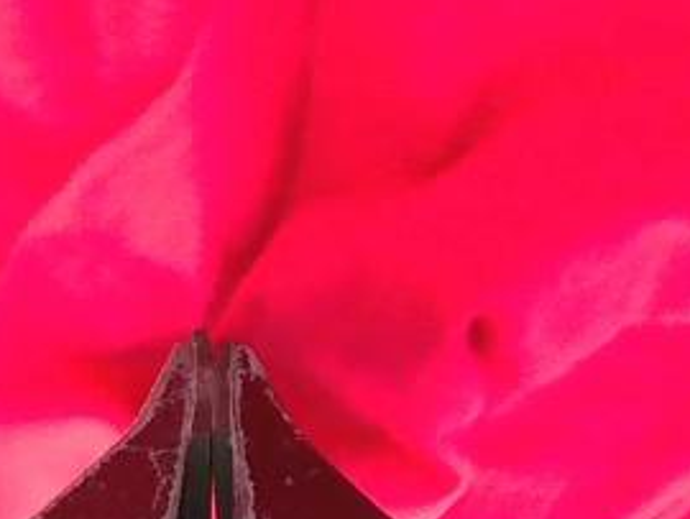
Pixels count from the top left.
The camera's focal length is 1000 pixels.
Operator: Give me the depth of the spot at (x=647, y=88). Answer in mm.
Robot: 138 mm
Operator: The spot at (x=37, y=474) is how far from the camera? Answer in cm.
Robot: 14.5 cm
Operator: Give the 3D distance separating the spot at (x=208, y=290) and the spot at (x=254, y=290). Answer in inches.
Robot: 0.3 in
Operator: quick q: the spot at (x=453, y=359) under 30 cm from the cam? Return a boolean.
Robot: true
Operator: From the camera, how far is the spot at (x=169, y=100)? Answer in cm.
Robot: 13.1 cm
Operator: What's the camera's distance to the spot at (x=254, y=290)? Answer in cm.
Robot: 14.4 cm
